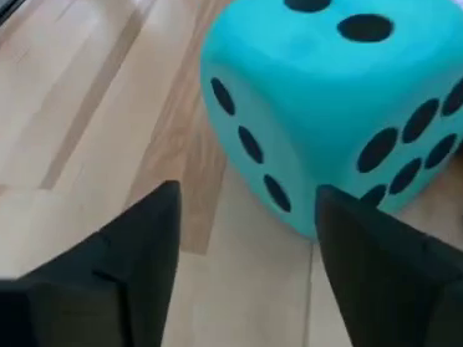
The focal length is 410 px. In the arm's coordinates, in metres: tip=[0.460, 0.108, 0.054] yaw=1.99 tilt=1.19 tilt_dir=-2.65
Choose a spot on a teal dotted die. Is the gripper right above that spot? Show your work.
Teal dotted die: at (341, 65)
Where the gripper would land: (270, 302)
Error right in the picture ~ 0.031 m
Error up in the picture ~ 0.033 m
Picture right, in the arm's axes = (cos(yaw), sin(yaw)) = (cos(1.99), sin(1.99)) = (-0.407, 0.913)
Picture up, in the arm's axes = (-sin(yaw), cos(yaw)) = (-0.913, -0.407)
Move = error right * picture right + error up * picture up = 0.031 * (-0.407, 0.913) + 0.033 * (-0.913, -0.407) = (-0.043, 0.015) m
Target = tip + move = (0.460, 0.108) + (-0.043, 0.015) = (0.417, 0.123) m
Distance to move = sqrt((-0.043)**2 + 0.015**2) = 0.046 m
Lined up (within 0.02 m)? 0.046 >= 0.02, so no
